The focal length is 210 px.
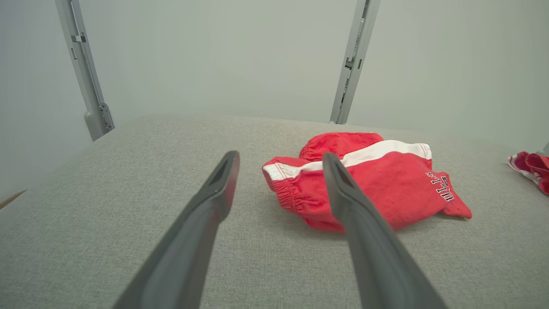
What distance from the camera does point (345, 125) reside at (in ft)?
1.789

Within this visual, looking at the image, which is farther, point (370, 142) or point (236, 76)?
point (236, 76)

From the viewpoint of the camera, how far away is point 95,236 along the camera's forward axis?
219mm

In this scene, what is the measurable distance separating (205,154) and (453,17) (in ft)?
3.093

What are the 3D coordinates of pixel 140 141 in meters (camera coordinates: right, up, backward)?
(-0.255, 0.010, -0.392)

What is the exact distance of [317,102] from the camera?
872 mm

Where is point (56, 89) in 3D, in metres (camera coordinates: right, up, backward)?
(-0.694, 0.182, -0.629)

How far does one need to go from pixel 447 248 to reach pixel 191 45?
2.938ft

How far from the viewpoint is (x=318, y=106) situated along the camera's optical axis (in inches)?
34.61

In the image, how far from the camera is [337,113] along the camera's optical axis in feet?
2.937

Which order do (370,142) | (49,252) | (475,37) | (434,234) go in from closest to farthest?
1. (49,252)
2. (434,234)
3. (370,142)
4. (475,37)

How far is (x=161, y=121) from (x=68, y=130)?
0.496m

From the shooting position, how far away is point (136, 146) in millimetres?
373

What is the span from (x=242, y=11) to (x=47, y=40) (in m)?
0.604

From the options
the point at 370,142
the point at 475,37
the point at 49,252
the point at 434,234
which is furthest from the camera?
the point at 475,37

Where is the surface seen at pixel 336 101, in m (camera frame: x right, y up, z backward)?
(0.255, 0.187, -0.869)

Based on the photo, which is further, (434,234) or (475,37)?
(475,37)

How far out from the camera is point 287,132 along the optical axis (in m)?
0.456

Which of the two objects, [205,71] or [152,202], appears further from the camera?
[205,71]

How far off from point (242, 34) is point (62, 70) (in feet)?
1.987

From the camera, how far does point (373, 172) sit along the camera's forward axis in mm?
261

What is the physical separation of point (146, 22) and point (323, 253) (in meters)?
0.919

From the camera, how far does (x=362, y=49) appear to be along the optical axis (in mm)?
767
